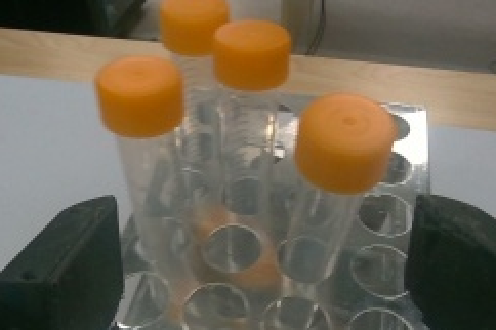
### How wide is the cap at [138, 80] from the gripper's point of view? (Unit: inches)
0.7 inches

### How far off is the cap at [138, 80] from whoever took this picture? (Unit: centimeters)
10.3 centimeters

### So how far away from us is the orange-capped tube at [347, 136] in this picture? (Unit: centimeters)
9.1 centimeters

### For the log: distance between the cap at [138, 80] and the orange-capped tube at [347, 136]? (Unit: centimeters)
5.0 centimeters

